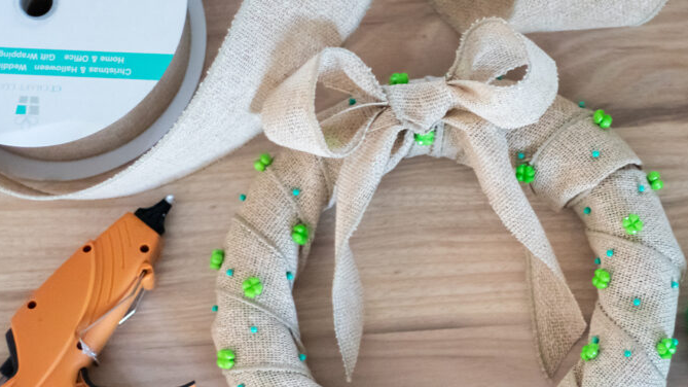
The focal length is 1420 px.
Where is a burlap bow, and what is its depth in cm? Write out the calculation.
Position in the image: (455, 133)
Edges: (322, 50), (581, 316)
Apparent span = √((581 - 322)² + (316 - 50)²) = 371 px
True span ≈ 21.2 cm
Distance = focal length · true span / apparent span = 1420 · 21.2 / 371 = 81.1 cm
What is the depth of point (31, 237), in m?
0.87
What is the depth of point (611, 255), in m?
0.83
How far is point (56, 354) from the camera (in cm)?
82.3
